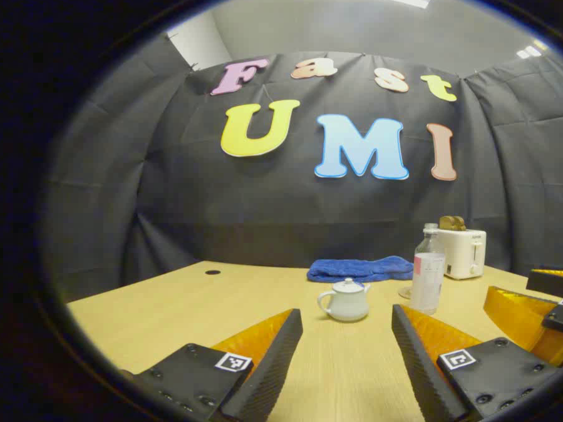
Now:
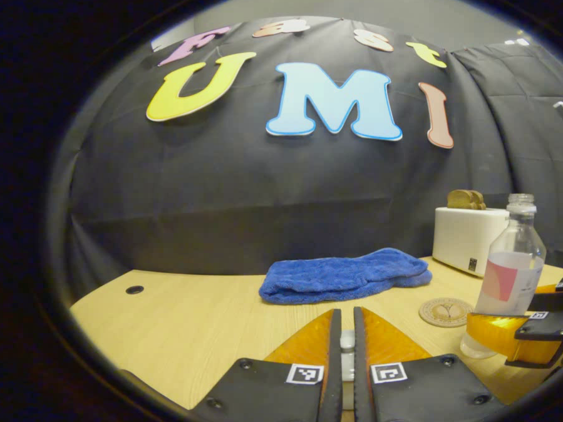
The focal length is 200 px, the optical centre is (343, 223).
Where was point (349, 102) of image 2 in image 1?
[370, 150]
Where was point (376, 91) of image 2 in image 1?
[390, 139]
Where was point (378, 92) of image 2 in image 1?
[392, 140]
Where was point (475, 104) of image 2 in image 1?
[477, 138]
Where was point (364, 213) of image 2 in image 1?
[379, 231]
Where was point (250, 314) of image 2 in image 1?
[299, 286]
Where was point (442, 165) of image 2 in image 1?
[445, 193]
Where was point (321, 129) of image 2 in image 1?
[351, 173]
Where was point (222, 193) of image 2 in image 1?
[283, 213]
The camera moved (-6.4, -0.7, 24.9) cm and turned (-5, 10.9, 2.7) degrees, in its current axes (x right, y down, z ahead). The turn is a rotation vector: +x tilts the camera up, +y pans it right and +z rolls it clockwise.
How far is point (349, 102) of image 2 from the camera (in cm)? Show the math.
Same point in image 1: (370, 150)
Lens distortion: too large to triangulate
Depth by eye ~ 48.3 cm
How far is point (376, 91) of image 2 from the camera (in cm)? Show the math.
Same point in image 1: (390, 139)
Lens distortion: too large to triangulate
Depth by eye ~ 50.0 cm
